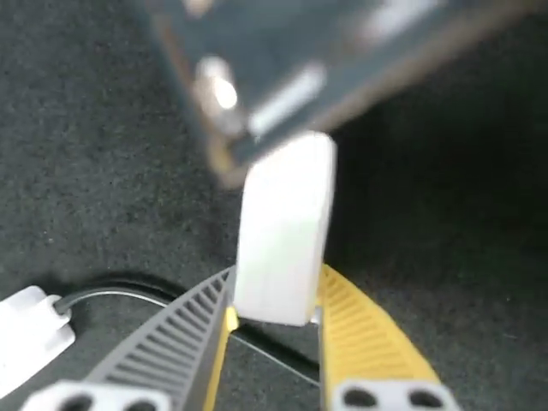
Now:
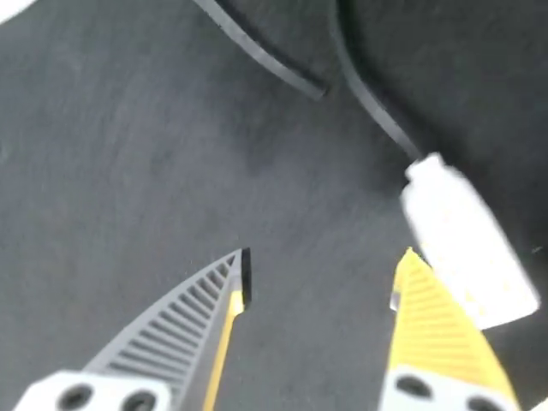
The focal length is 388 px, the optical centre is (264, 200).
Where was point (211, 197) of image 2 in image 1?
out of view
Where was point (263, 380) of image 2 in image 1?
out of view
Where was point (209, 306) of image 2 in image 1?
on the gripper
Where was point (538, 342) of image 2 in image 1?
out of view
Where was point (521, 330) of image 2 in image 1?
out of view
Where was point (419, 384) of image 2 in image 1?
on the gripper
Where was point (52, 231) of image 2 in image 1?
out of view
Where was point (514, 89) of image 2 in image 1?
out of view
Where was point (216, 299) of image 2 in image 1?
on the gripper
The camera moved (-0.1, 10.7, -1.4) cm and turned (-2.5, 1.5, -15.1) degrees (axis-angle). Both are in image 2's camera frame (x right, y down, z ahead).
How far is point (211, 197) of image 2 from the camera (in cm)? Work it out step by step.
Same point in image 1: out of view, so can't triangulate
Depth by eye ≈ 17.4 cm
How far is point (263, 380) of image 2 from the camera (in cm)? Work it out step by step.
Same point in image 1: out of view, so can't triangulate
Depth by eye ≈ 19.2 cm
